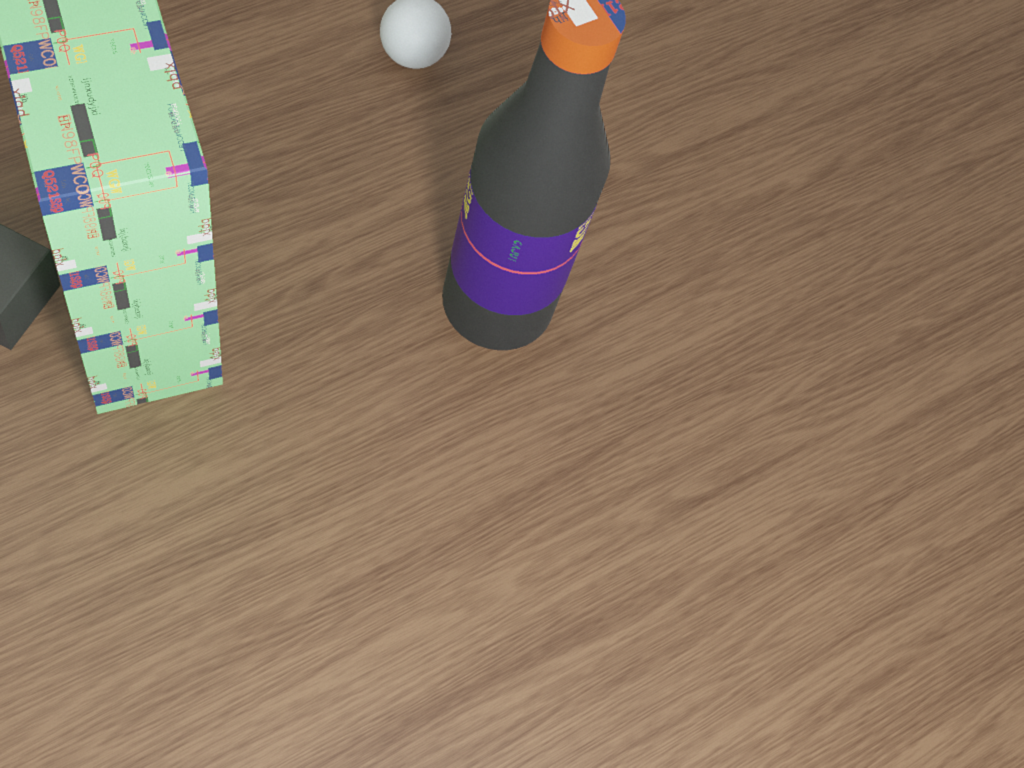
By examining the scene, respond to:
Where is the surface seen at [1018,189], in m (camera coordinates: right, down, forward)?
(0.300, -0.115, 0.824)

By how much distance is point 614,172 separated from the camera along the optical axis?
784mm

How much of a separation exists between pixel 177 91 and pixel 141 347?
0.142 m

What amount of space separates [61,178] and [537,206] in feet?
0.651

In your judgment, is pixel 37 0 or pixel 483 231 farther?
pixel 483 231

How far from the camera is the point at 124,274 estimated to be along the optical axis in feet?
1.863

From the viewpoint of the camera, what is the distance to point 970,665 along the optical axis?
69.3 centimetres

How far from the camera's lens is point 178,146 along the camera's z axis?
52.1cm

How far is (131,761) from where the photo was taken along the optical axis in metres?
0.612

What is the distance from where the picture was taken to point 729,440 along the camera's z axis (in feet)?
2.376

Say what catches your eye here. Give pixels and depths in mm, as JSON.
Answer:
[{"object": "bottle", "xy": [534, 183], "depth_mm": 592}, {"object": "ball", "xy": [415, 32], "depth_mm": 759}]

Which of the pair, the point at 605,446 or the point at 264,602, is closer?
the point at 264,602

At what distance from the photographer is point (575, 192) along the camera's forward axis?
23.59 inches

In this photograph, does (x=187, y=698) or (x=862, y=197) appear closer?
(x=187, y=698)

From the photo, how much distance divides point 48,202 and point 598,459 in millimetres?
312

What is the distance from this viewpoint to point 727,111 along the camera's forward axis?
0.815 meters

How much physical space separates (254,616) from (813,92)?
1.480ft

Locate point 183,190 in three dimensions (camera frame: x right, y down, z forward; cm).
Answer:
(-12.5, -7.3, 52.7)
